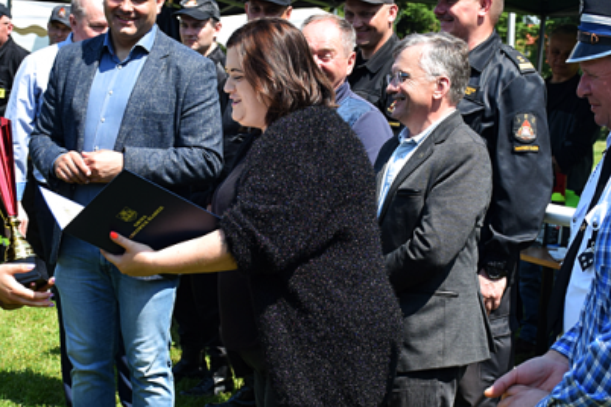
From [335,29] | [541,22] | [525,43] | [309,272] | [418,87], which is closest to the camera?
[309,272]

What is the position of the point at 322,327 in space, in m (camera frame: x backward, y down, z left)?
(-2.33, 0.33, -0.05)

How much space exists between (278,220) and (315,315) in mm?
278

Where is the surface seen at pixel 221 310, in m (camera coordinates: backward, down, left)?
(-2.60, 0.32, 0.25)

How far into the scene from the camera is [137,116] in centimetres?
387

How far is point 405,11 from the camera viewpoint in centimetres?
2438

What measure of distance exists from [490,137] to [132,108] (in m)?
1.59

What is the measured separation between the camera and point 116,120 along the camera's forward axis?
153 inches

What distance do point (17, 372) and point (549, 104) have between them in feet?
14.6

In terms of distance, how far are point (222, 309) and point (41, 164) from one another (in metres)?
1.71

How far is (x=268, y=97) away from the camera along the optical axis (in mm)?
2558

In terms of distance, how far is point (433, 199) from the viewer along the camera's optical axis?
303 cm

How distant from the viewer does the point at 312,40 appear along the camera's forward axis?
3.74 m

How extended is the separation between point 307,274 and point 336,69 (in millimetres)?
1617

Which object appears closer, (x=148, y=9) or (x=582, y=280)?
(x=582, y=280)

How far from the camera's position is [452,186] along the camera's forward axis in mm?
3032

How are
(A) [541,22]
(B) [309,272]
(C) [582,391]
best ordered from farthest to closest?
1. (A) [541,22]
2. (B) [309,272]
3. (C) [582,391]

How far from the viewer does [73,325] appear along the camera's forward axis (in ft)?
12.9

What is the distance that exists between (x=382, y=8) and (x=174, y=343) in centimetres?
343

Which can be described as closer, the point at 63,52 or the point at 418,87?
the point at 418,87

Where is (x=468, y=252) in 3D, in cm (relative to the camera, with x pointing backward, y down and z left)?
(-322, 19, -61)

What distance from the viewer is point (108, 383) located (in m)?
4.04

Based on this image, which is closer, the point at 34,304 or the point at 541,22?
the point at 34,304
